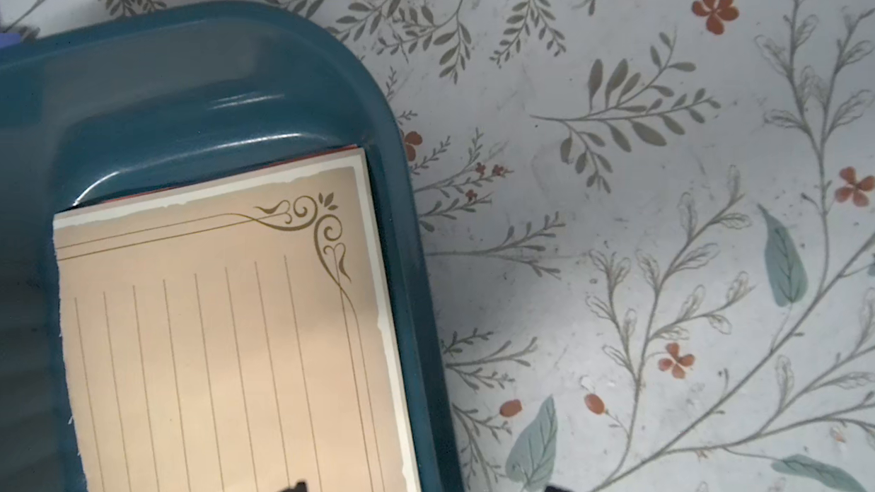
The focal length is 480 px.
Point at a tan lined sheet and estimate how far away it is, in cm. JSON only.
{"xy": [230, 352], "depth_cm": 18.1}
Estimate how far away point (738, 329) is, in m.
0.175
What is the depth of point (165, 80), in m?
0.159
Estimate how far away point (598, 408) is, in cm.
17.8
